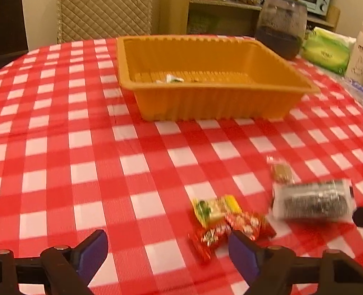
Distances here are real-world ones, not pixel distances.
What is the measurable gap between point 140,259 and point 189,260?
0.039 m

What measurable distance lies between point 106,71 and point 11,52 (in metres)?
2.838

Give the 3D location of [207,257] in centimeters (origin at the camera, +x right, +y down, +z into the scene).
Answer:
(2.2, 8.6, 19.9)

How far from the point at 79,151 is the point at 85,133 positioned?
1.31 inches

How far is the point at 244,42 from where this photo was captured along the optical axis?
1.559 feet

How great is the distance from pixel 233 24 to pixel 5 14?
2377mm

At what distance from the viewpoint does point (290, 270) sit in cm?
8.0

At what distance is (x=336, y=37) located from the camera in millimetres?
615

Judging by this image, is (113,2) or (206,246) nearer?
(206,246)

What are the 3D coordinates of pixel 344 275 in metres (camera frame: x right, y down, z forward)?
(0.058, 0.043, 0.073)

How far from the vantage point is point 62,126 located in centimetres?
31.9

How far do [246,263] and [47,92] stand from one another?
39.7 cm

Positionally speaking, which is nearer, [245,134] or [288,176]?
[288,176]

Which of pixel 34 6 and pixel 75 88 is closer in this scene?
pixel 75 88

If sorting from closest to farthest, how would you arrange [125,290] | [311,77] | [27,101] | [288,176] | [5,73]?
[125,290] → [288,176] → [27,101] → [5,73] → [311,77]

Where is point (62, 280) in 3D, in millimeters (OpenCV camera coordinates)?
(-36, 40, 68)

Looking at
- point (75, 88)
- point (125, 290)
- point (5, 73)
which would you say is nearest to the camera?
point (125, 290)

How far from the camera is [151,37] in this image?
43.8 centimetres

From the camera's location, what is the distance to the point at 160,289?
180 mm

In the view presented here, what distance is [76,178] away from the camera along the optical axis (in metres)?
0.257

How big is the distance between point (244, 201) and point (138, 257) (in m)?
0.118

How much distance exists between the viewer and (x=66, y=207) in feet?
0.750

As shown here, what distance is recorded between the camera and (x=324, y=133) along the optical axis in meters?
0.375
